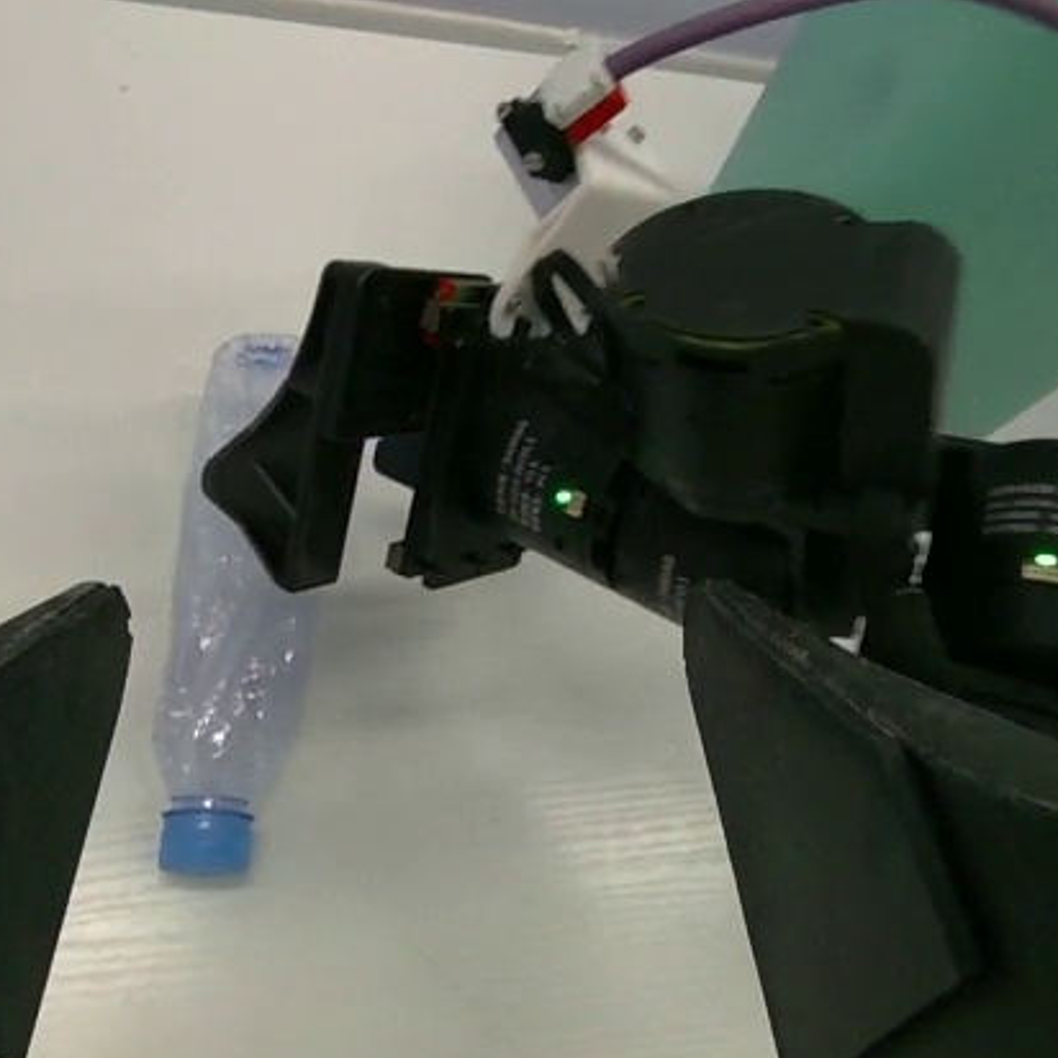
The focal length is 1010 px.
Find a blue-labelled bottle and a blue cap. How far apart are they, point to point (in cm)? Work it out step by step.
Blue-labelled bottle: pixel (242, 633), depth ≈ 39.3 cm
Blue cap: pixel (201, 843), depth ≈ 34.9 cm
Difference across the image ≈ 6.8 cm
Depth difference = 39.3 − 34.9 = 4.4 cm
Straight-line distance = √(difference across the image² + depth difference²) = √(6.8² + 4.4²) = 8.1 cm
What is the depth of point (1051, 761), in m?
0.080
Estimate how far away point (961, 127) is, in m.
0.385
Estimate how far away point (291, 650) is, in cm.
40.8
